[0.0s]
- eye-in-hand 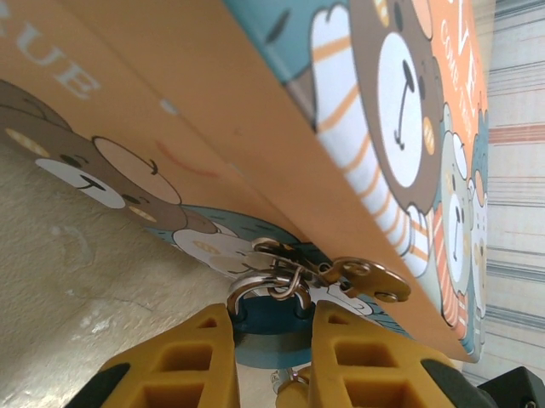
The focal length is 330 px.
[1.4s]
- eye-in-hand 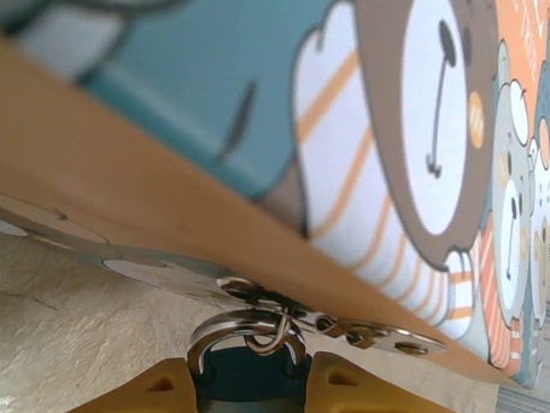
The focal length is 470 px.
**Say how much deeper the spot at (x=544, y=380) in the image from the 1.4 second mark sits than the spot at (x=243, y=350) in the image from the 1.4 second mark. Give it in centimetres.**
47.8

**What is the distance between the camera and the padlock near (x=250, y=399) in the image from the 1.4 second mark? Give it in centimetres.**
8.5

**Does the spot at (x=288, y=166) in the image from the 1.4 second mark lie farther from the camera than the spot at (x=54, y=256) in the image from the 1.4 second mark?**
no

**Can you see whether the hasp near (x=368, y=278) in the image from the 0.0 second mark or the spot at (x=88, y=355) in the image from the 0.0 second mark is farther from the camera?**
spot at (x=88, y=355) in the image from the 0.0 second mark

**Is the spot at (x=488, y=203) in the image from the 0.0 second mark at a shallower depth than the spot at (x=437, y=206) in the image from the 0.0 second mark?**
no

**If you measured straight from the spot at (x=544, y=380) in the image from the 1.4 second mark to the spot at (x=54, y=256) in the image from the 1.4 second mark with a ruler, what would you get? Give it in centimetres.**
62.4

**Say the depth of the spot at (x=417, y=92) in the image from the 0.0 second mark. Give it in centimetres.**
6.7

